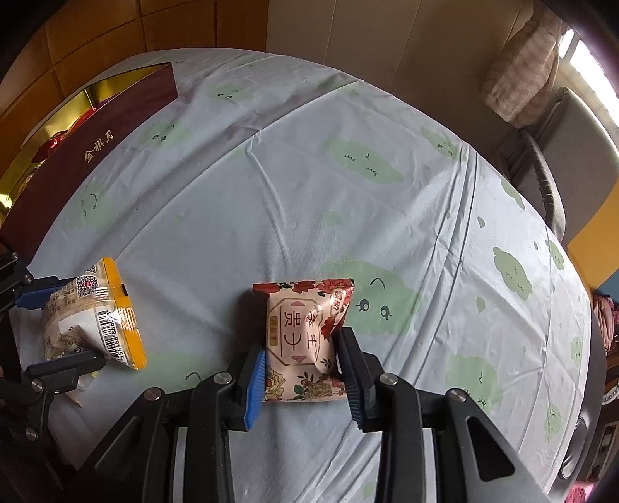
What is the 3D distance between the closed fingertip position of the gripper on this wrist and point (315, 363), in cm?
3.3

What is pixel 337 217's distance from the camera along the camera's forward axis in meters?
0.155

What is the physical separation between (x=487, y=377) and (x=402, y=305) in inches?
3.78

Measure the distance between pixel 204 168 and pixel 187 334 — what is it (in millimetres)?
122

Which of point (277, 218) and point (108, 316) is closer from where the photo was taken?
point (108, 316)

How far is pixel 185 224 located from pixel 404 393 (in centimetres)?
14.9

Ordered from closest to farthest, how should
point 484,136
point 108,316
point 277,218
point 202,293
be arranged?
point 108,316 < point 202,293 < point 277,218 < point 484,136

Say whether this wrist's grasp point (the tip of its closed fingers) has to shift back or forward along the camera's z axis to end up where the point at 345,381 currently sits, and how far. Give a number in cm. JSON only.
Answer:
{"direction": "back", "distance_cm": 3.9}

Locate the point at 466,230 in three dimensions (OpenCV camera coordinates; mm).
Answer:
(143, -35, 171)

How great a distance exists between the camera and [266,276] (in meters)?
0.132

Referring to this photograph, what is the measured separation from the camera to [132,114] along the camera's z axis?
163 millimetres

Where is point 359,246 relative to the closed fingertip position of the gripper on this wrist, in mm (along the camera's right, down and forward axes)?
(34, -52, 20)

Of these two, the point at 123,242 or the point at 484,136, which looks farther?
the point at 484,136

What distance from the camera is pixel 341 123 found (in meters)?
0.201

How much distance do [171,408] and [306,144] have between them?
0.653 ft

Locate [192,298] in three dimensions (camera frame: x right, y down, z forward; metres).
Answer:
(-0.062, 0.016, 0.121)

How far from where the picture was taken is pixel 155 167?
15.7cm

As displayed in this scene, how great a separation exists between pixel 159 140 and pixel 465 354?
311 millimetres

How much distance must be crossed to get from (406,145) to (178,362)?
0.264m

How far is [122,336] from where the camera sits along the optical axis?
0.089 m

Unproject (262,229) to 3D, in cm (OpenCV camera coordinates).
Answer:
(-2.6, -2.5, 14.4)

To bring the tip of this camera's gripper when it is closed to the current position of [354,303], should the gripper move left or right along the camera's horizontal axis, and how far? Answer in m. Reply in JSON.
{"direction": "right", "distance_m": 0.028}

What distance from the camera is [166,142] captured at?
0.170 metres

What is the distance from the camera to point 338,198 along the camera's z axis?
16.1 cm

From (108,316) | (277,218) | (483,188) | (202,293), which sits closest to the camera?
(108,316)

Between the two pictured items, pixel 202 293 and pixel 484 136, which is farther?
pixel 484 136

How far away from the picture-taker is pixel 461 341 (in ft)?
0.437
